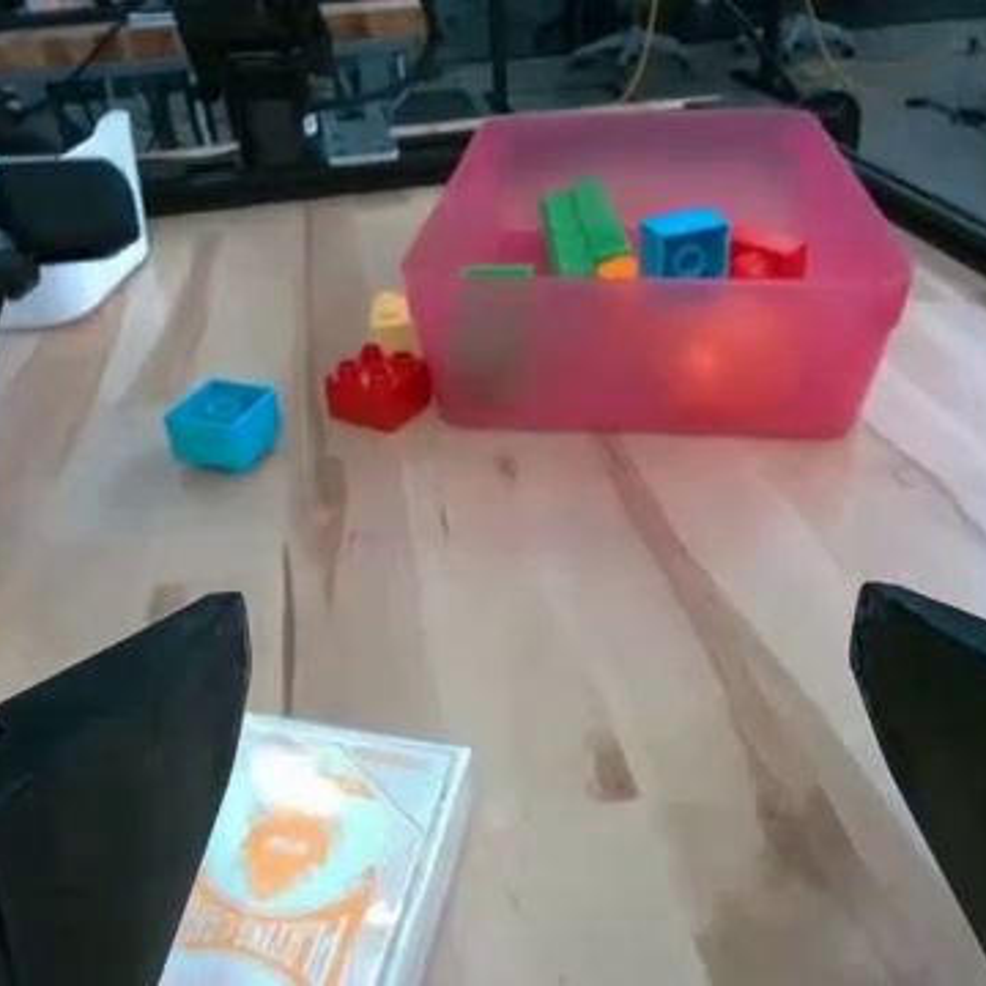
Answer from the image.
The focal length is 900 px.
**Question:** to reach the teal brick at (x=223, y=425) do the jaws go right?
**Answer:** no

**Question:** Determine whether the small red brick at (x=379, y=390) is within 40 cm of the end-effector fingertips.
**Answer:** yes

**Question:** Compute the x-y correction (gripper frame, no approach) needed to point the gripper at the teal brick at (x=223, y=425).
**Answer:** 11.2 cm to the left and 4.2 cm down

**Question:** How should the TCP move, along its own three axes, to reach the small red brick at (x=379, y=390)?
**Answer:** 5.5 cm to the left, 3.5 cm down and 25.6 cm forward

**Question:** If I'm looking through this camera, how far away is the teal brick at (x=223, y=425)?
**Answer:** 34.1 cm

